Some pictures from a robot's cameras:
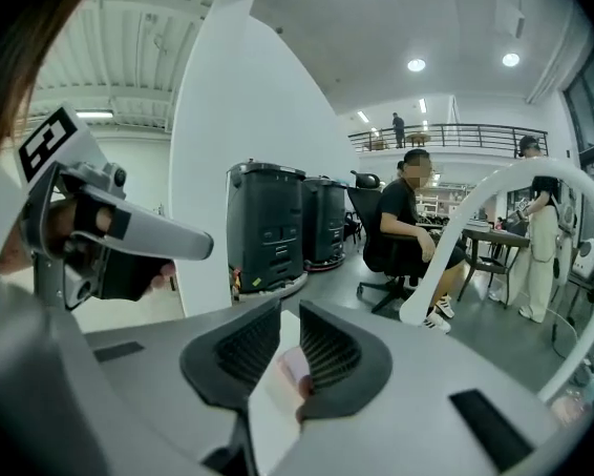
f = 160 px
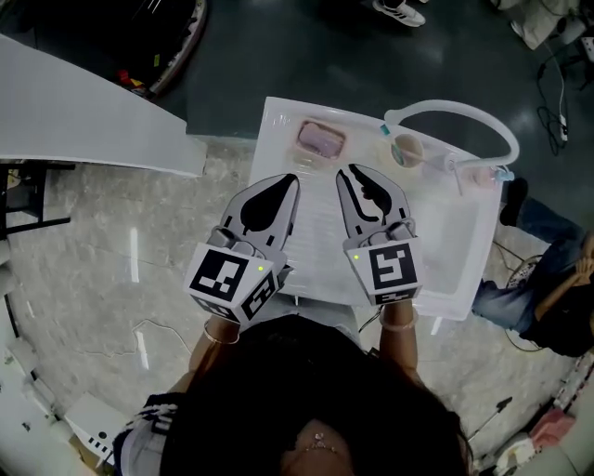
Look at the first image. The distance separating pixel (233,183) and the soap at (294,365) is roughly 1.07 m.
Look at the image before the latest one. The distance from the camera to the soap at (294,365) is 0.25 m.
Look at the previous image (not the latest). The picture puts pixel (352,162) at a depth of 3.29 m.
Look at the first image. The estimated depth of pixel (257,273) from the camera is 1.09 m.
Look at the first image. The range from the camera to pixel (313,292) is 1.35 m.
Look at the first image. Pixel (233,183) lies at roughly 1.02 m from the camera.
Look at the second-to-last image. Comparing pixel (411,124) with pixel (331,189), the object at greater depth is pixel (411,124).
